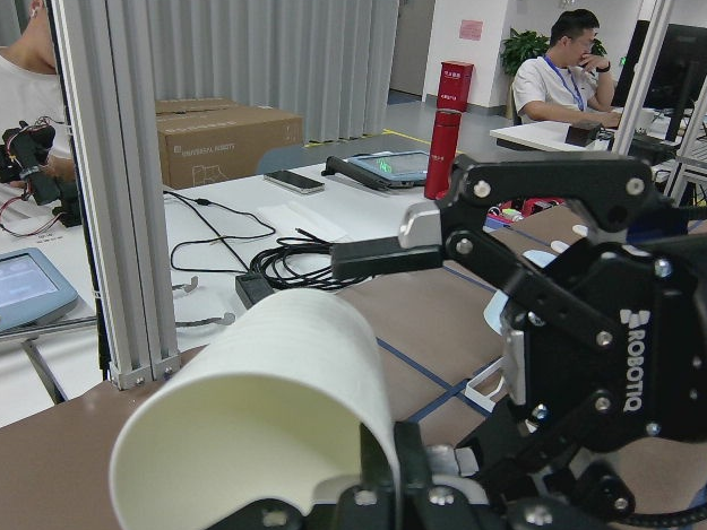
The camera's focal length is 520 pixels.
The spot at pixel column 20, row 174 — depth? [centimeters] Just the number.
101.8
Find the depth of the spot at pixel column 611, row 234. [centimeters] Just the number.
18.2
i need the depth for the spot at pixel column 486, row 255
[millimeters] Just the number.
172
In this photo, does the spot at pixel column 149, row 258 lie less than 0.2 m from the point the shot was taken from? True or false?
False
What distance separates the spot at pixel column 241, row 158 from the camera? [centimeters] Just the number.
311.3
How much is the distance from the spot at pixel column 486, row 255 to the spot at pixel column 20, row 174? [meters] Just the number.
1.105
